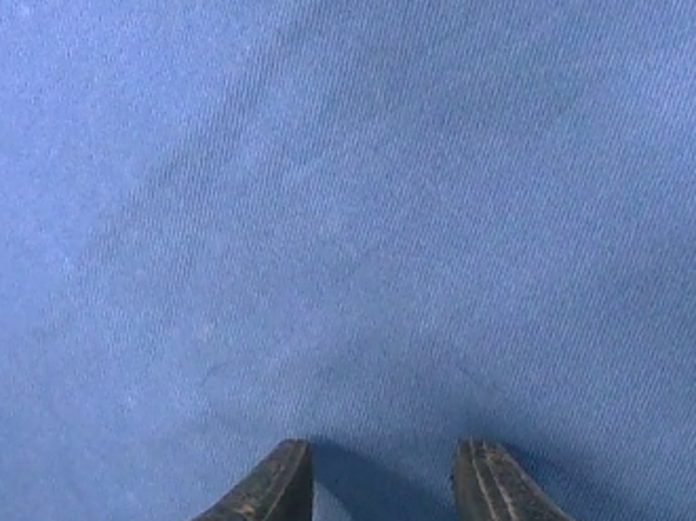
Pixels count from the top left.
### Along the gripper's forward direction, how far do the fingertips have left to the blue cloth at pixel column 661, row 165?
About 22 millimeters

### gripper axis vs the blue cloth at pixel column 661, row 165: inside 40 millimeters? Answer yes or no.
No

